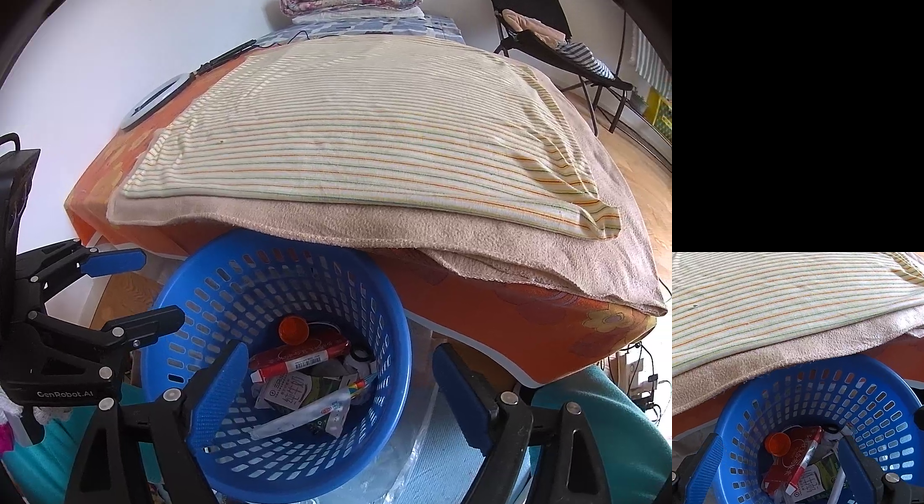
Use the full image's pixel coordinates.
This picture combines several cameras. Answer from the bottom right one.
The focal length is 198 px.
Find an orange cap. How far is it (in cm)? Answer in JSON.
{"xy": [777, 444], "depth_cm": 36.7}
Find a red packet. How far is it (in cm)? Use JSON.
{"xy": [794, 466], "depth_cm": 31.7}
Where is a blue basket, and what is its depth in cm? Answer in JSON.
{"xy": [919, 440], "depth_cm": 19.3}
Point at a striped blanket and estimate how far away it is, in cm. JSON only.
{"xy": [745, 279], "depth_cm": 19.7}
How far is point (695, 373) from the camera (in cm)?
14.7
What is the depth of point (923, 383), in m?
0.36
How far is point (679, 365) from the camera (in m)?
0.14
